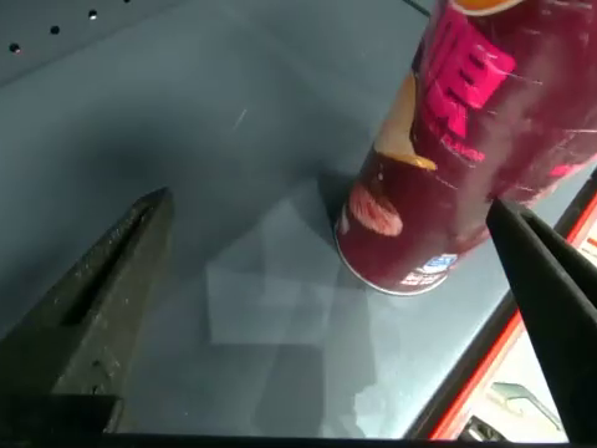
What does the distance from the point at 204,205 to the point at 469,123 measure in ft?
0.469

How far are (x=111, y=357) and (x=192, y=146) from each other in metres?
0.165

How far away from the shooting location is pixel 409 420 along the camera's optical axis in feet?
0.585

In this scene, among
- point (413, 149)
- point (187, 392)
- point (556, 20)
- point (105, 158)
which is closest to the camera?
point (556, 20)

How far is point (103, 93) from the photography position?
0.790 feet

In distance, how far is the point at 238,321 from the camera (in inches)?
7.40

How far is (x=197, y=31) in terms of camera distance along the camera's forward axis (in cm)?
27.6

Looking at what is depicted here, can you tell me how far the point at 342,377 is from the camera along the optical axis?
0.182 meters

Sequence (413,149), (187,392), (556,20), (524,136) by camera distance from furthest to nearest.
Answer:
(187,392)
(413,149)
(524,136)
(556,20)

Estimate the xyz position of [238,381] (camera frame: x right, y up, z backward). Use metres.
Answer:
(-0.026, -0.068, -0.176)

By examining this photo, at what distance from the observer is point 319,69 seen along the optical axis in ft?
0.904

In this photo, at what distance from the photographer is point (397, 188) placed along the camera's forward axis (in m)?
0.147

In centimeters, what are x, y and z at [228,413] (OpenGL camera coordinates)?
(-2.9, -7.9, -16.9)

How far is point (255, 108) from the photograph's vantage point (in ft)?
0.824

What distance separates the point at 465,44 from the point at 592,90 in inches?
1.14

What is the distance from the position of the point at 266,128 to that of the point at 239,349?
129mm

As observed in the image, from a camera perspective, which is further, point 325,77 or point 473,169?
point 325,77

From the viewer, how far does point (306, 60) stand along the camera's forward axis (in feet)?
0.912

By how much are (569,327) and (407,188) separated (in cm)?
6.9

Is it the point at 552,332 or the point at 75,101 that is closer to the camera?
the point at 552,332

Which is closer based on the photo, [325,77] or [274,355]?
[274,355]

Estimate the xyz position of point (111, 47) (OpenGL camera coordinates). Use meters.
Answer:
(-0.119, 0.112, -0.259)

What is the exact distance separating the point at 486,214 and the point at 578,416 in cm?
6.7
